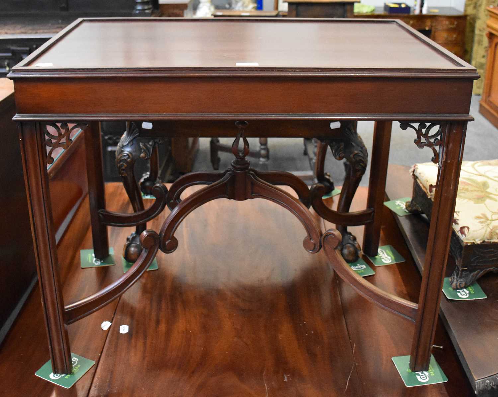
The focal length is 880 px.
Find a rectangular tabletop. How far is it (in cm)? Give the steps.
Location: (242, 70)
Edges: (12, 70), (476, 73)
Span in pixels = sqrt((476 - 12)^2 + (73 - 70)^2) = 464 px
True span ≈ 65.9 cm
Depth = focal length * true span / span in pixels = 880 * 65.9 / 464 = 125.0 cm
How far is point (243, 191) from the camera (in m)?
1.615
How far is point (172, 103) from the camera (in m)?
1.249
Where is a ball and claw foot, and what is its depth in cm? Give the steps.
Location: (132, 248)
Edges: (130, 263), (134, 232)
Span in pixels = sqrt((134 - 130)^2 + (263 - 232)^2) = 31 px
True span ≈ 5.9 cm
Depth = focal length * true span / span in pixels = 880 * 5.9 / 31 = 167.5 cm
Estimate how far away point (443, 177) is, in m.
1.291
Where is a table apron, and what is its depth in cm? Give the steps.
Location: (241, 98)
Edges: (18, 98), (471, 91)
Span in pixels = sqrt((471 - 18)^2 + (98 - 91)^2) = 453 px
True span ≈ 64.0 cm
Depth = focal length * true span / span in pixels = 880 * 64.0 / 453 = 124.3 cm
